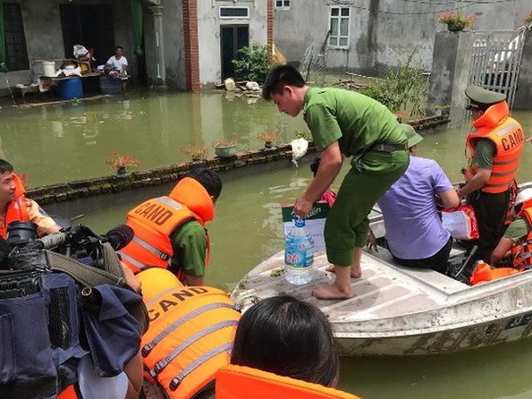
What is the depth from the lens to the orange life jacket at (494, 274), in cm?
372.1
